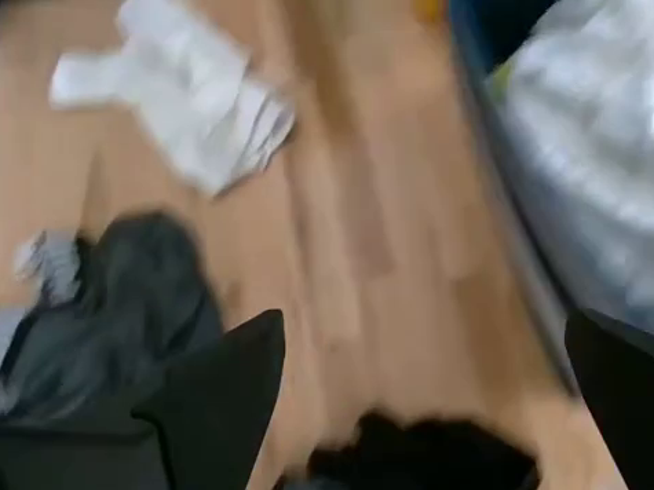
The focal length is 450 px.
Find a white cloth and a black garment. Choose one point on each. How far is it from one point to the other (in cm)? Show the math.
White cloth: at (215, 121), depth ≈ 44.4 cm
Black garment: at (435, 459), depth ≈ 34.5 cm
Gap in the image plane ≈ 35.7 cm
Depth gap = 44.4 − 34.5 = 9.9 cm
Distance = √(gap in the image plane² + depth gap²) = √(35.7² + 9.9²) = 37.0 cm
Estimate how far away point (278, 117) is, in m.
0.452
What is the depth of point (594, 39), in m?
0.283
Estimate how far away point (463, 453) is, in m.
0.349
